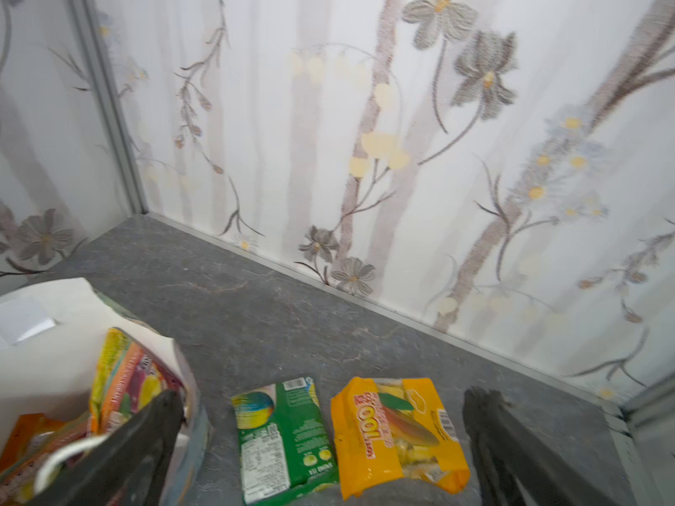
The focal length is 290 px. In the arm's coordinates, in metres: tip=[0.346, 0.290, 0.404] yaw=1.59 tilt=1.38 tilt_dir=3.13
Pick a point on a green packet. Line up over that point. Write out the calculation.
Green packet: at (285, 437)
Where the gripper would land: below the picture
Error right in the picture ≈ -0.004 m
Error up in the picture ≈ 0.119 m
Picture right, in the arm's axes = (cos(yaw), sin(yaw)) = (cos(1.59), sin(1.59)) = (-0.019, 1.000)
Picture up, in the arm's axes = (-sin(yaw), cos(yaw)) = (-1.000, -0.019)
Move = error right × picture right + error up × picture up = -0.004 × (-0.019, 1.000) + 0.119 × (-1.000, -0.019) = (-0.119, -0.006) m
Goal = tip + move = (0.346, 0.290) + (-0.119, -0.006) = (0.227, 0.284) m
Length of the move = √((-0.119)² + (-0.006)²) = 0.119 m
Lined up already (within 0.02 m)? 0.119 ≥ 0.02, so no
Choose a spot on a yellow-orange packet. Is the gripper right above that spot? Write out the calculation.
Yellow-orange packet: at (395, 433)
Where the gripper would land: below the picture
Error right in the picture ≈ 0.139 m
Error up in the picture ≈ 0.111 m
Picture right, in the arm's axes = (cos(yaw), sin(yaw)) = (cos(1.59), sin(1.59)) = (-0.019, 1.000)
Picture up, in the arm's axes = (-sin(yaw), cos(yaw)) = (-1.000, -0.019)
Move = error right × picture right + error up × picture up = 0.139 × (-0.019, 1.000) + 0.111 × (-1.000, -0.019) = (-0.114, 0.137) m
Goal = tip + move = (0.346, 0.290) + (-0.114, 0.137) = (0.232, 0.427) m
Length of the move = √((-0.114)² + 0.137²) = 0.178 m
Lined up (within 0.02 m)? 0.178 ≥ 0.02, so no
